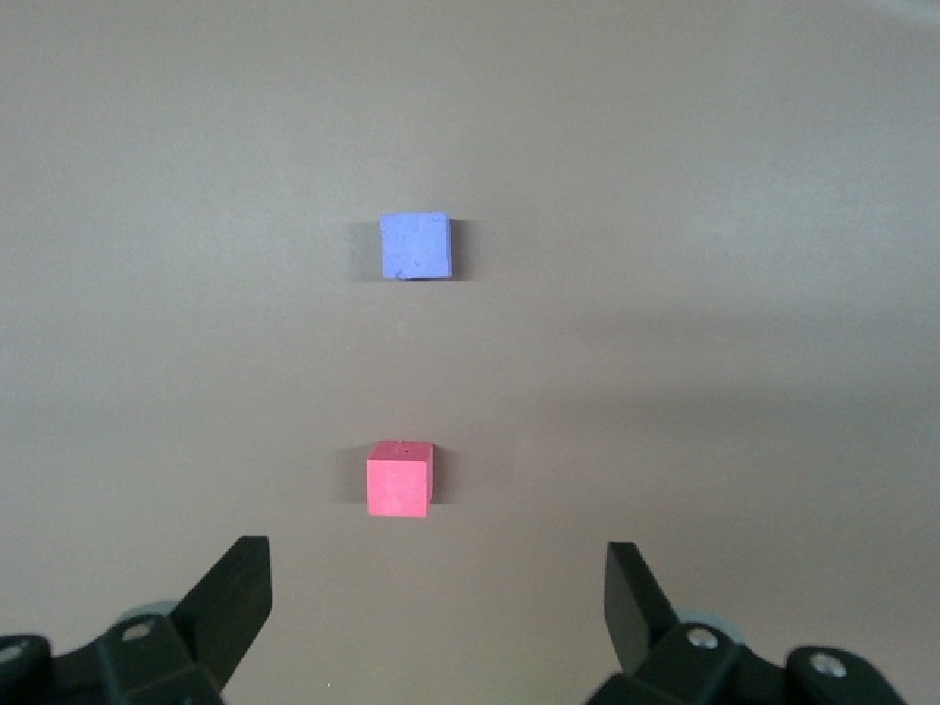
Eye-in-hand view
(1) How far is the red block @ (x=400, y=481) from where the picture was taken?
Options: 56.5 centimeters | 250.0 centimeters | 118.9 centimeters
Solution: 56.5 centimeters
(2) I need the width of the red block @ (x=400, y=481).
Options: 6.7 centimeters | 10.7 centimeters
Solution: 6.7 centimeters
